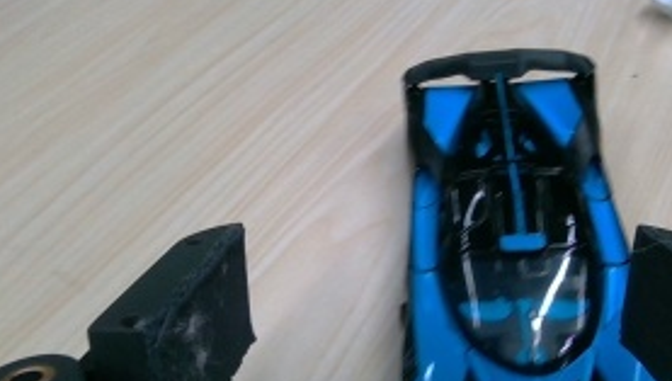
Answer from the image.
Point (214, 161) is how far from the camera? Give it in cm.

about 23.2 cm

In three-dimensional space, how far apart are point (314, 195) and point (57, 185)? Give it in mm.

about 116 mm

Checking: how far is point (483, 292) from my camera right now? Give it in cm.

about 13.8 cm

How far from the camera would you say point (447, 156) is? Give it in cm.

about 16.9 cm

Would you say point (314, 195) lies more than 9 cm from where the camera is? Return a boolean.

true

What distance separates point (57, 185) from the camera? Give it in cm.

about 24.1 cm

